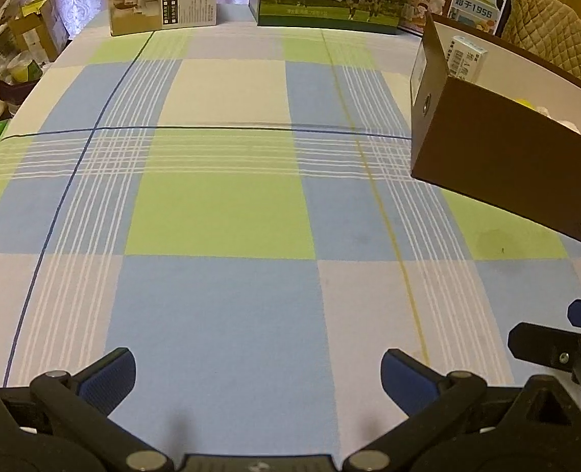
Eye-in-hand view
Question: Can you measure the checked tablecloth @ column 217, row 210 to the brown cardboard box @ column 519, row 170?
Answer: 29.4 cm

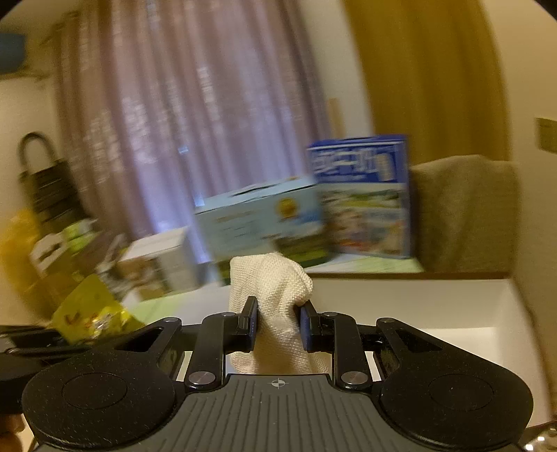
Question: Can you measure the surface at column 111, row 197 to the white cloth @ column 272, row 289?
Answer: 189.4 cm

